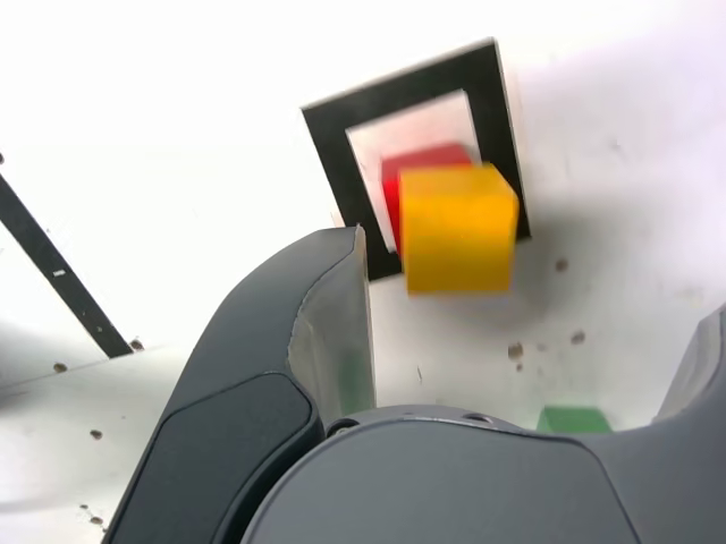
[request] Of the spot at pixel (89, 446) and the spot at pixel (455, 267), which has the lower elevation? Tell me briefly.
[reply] It's the spot at pixel (89, 446).
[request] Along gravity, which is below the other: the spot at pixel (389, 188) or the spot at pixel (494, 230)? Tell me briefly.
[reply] The spot at pixel (389, 188) is lower.
